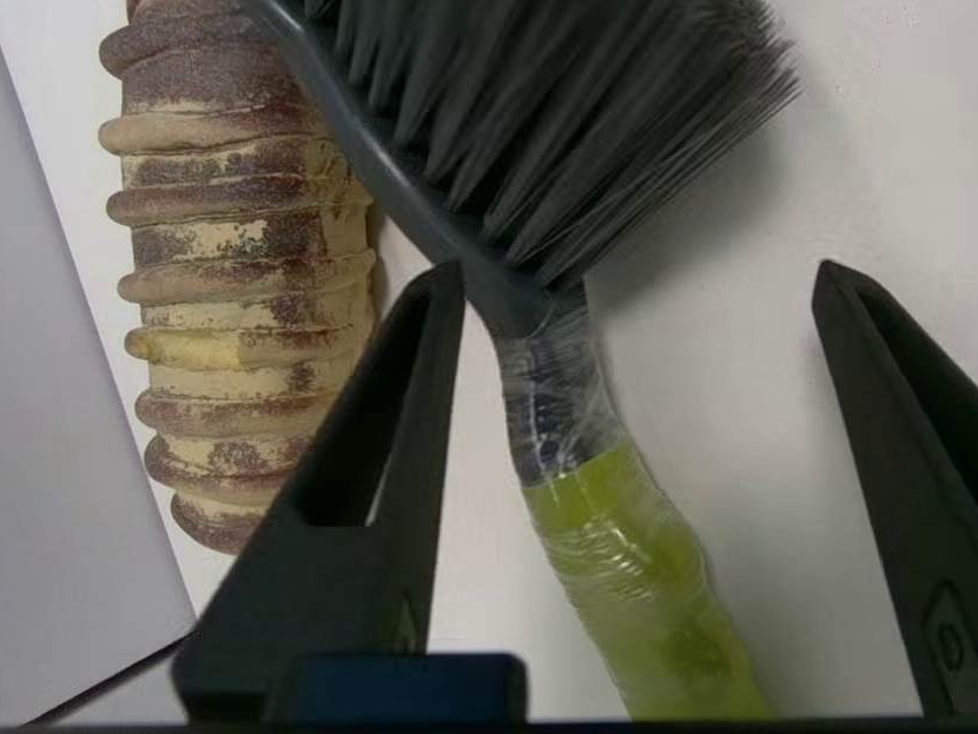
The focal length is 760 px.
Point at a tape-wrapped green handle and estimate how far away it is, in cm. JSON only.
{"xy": [613, 531], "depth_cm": 15.3}
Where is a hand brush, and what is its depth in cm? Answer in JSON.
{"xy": [535, 52], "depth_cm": 12.5}
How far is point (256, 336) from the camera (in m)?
0.18
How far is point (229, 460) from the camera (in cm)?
18.6
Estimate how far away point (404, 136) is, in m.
0.15
